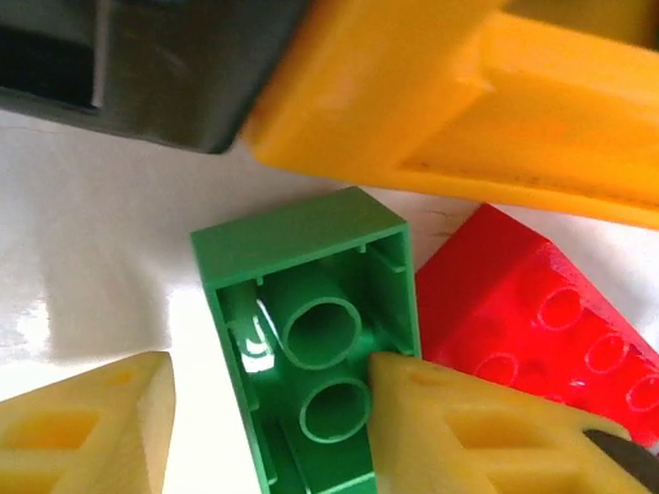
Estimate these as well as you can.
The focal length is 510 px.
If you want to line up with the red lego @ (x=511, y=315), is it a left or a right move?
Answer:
right
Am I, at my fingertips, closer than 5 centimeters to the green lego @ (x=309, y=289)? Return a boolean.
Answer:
true
